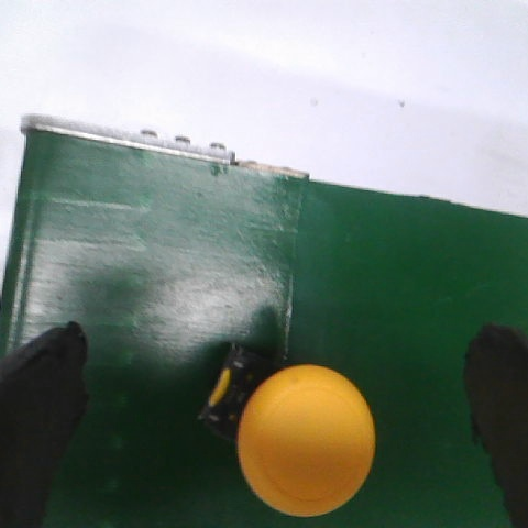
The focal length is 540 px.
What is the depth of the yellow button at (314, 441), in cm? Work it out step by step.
Actual span ≈ 4.0 cm
Edge pixels: (238, 441), (374, 441)
Span in pixels = 374 − 238 = 136 px
Distance = focal length × actual span ÷ span in pixels = 540 × 4.0 ÷ 136 = 15.9 cm
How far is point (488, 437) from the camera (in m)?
0.105
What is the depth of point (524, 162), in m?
0.340
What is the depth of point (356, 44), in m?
0.318
